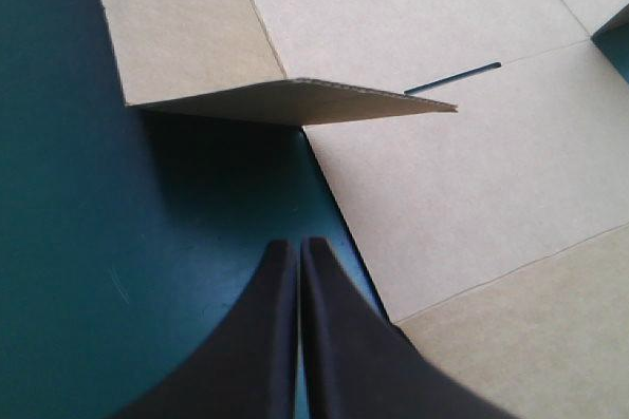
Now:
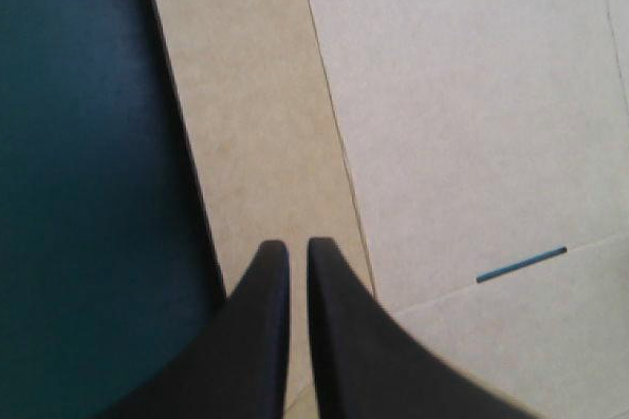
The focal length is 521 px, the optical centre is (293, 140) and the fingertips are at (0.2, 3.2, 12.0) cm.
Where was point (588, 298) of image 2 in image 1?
[542, 104]
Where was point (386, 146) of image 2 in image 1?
out of view
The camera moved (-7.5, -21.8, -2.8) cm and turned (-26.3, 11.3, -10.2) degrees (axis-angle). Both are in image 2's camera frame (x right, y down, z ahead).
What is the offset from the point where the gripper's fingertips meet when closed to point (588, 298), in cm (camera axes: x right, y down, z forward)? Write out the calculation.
Same point in image 1: (542, 104)
Lens distortion: small
Corrected for the turn = (542, 104) rotated by (26.3, -11.3, 10.2) degrees = (471, -108)
Shift in y = -108 − 298 = -406 px
Pixels from centre = -108 − 140 = -248 px
Depth = (focal length × move down − pixels from centre × move ahead) ÷ shift = (521 × (-21.8) − (-248) × (-2.8)) ÷ (-406) = (-11357.8 − 694.4) ÷ (-406) = -12052.2 ÷ (-406) = 29.7 cm
Right of the camera ≈ 16.5 cm
Down from the camera ≈ 8.9 cm
Offset = (right, down, depth) − fingertips = (16.5, 8.9, 29.7) − (0.2, 3.2, 12.0) = (16.3, 5.7, 17.7) cm
Between the fingers? no
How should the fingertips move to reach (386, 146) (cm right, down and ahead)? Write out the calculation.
Same point in image 1: out of view, so can't triangulate
Depth by eye ≈ 26.4 cm
Right of the camera = (x − centre x) × depth ÷ focal length = (386 − 293) × 26.4 ÷ 521 = 4.7 cm
Down from the camera = (y − centre y) × depth ÷ focal length = (146 − 140) × 26.4 ÷ 521 = 0.3 cm
Offset = (right, down, depth) − fingertips = (4.7, 0.3, 26.4) − (0.2, 3.2, 12.0) = (4.5, -2.9, 14.4) cm
Between the fingers? no
